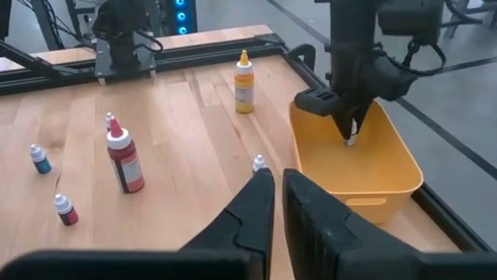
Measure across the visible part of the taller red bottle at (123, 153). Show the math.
True size ≈ 3.3 cm
Edge pixels: (110, 157), (136, 150)
Size in pixels = sqrt((136 - 110)^2 + (157 - 150)^2) = 27 px
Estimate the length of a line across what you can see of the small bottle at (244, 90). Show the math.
True size ≈ 11.6 cm
Edge pixels: (244, 50), (244, 113)
Size in pixels = 113 - 50 = 63 px
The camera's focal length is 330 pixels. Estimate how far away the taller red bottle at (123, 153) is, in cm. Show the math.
Distance = focal length * true size / size in pixels = 330 * 3.3 / 27 = 40.3 cm
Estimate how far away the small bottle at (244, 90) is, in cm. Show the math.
Distance = focal length * true size / size in pixels = 330 * 11.6 / 63 = 60.8 cm
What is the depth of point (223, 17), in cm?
349.8
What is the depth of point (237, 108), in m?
0.631
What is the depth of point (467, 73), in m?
2.477
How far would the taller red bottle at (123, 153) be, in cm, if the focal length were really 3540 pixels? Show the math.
Distance = focal length * true size / size in pixels = 3540 * 3.3 / 27 = 432.7 cm
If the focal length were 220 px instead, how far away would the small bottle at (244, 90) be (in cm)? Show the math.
Distance = focal length * true size / size in pixels = 220 * 11.6 / 63 = 40.5 cm
